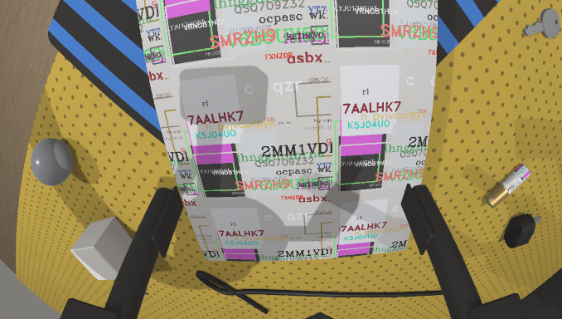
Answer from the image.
The range from the camera to the charger seen at [520, 230] is 20.8 cm.
Comparing the key seen at [545, 24] and the battery seen at [507, 186], the smaller distance from the camera belongs to the key.
From where the picture was taken, the ball seen at [51, 161] is about 17.8 cm away.
The depth at the spot at pixel [268, 202] is 18.6 cm.
From where the picture was taken, the book seen at [292, 90] is about 14.8 cm away.
The spot at pixel [301, 258] is at a depth of 21.3 cm.
The 3D distance between the book seen at [292, 90] and the spot at pixel [250, 263] comes to 18.4 cm.
